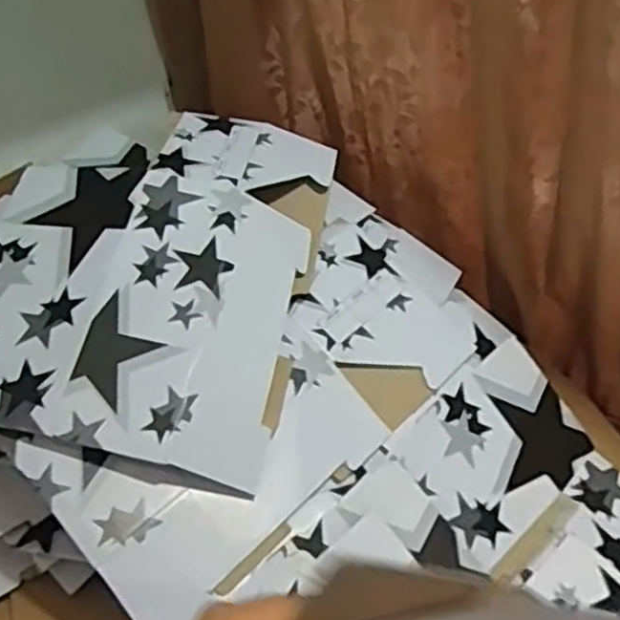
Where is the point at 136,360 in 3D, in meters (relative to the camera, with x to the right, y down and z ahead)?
(-0.150, 0.042, 0.636)

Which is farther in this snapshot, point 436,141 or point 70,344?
point 436,141

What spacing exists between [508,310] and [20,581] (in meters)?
0.625

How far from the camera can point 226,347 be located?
0.667 meters

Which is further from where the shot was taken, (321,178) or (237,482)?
(321,178)

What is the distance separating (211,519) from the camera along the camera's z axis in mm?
624

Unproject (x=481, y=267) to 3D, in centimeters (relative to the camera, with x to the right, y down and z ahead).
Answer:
(21.7, -5.6, 97.6)

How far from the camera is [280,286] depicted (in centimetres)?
72.1

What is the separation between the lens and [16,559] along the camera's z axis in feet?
2.241

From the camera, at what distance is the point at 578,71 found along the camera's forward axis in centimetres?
69.7

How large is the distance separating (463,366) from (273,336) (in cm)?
20.9

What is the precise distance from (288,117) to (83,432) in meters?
0.557

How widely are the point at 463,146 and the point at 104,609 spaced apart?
61.2 centimetres

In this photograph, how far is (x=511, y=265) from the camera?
91.2 centimetres

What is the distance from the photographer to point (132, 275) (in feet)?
2.204

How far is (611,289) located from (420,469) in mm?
292

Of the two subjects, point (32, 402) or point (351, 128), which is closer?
point (32, 402)

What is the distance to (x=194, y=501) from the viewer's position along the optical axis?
0.628 meters

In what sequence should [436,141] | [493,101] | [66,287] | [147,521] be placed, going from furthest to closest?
[436,141]
[493,101]
[66,287]
[147,521]

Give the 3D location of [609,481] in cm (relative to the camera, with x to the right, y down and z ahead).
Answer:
(30.2, 17.1, 80.7)

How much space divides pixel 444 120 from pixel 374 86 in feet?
0.306

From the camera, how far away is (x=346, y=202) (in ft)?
2.772

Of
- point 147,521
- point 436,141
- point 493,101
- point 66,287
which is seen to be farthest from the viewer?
point 436,141
